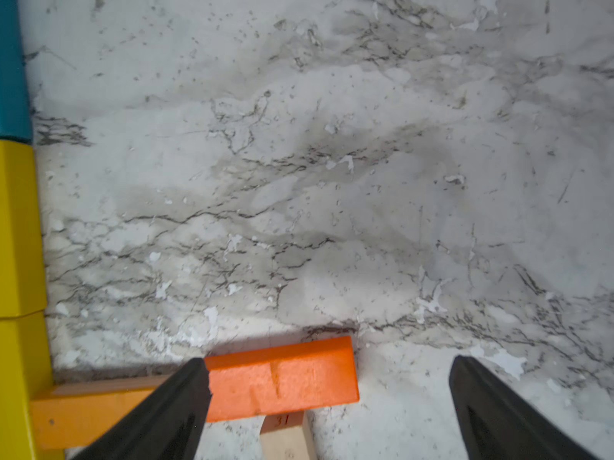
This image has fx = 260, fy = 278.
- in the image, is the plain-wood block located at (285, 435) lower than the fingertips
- Yes.
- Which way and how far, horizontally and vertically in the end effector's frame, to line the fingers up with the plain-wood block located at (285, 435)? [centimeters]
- It's 2.2 cm to the left and 7.1 cm down.
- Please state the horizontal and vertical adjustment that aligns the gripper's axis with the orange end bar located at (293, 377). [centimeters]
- The in-plane displacement from the gripper axis to the orange end bar located at (293, 377) amounts to 1.8 cm to the left and 4.3 cm down.
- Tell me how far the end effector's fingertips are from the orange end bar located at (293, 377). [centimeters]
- It's 5.4 cm.
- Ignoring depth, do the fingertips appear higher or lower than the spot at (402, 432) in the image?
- The fingertips are higher in the image.
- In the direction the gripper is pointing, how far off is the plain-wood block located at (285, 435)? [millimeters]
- Roughly 17 mm ahead of the tips.
